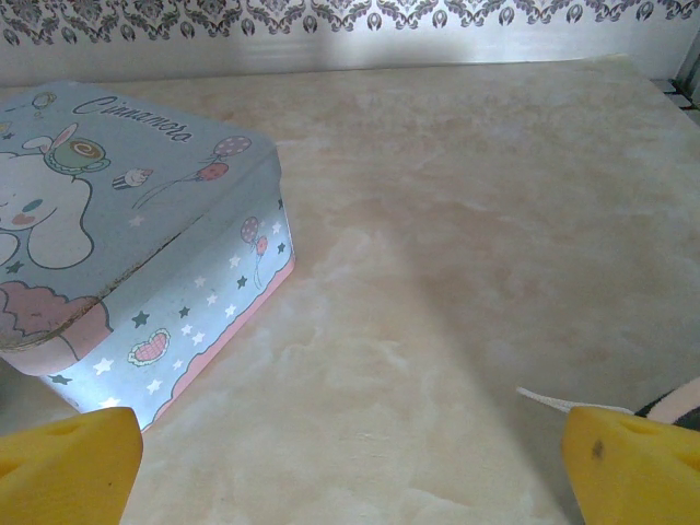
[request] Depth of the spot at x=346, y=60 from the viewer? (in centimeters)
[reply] 42.2
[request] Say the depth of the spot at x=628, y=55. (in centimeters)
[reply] 40.4
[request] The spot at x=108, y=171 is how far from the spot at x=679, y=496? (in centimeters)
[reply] 20.9
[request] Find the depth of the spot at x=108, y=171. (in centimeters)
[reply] 18.4
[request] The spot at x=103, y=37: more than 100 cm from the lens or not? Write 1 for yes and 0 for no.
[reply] 0
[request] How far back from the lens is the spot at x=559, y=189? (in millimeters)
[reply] 277
